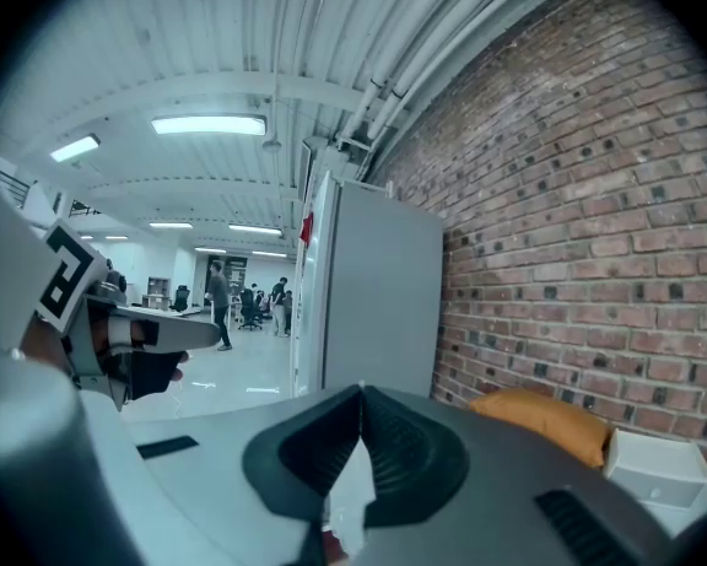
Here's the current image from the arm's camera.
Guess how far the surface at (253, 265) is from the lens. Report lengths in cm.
388.9
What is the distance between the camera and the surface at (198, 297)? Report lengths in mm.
3907
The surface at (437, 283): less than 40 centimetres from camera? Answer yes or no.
no
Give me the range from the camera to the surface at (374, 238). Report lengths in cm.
65.7
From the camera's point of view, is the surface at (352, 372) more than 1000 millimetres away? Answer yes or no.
no
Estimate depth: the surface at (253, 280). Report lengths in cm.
385.9
